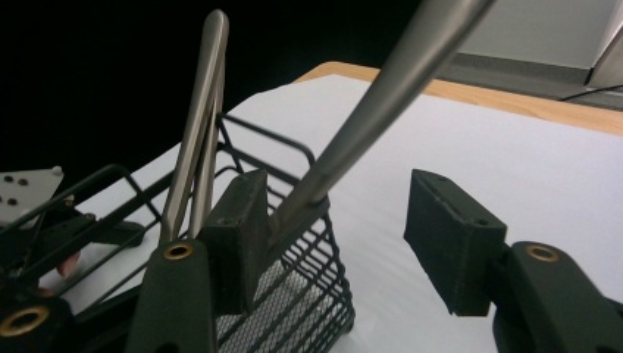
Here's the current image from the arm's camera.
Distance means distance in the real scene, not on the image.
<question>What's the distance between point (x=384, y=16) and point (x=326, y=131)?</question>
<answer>~114.6 cm.</answer>
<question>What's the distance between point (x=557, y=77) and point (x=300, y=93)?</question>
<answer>~156.5 cm.</answer>
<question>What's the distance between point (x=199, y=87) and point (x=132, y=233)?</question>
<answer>~19.7 cm.</answer>
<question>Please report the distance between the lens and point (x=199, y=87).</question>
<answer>~16.1 cm.</answer>
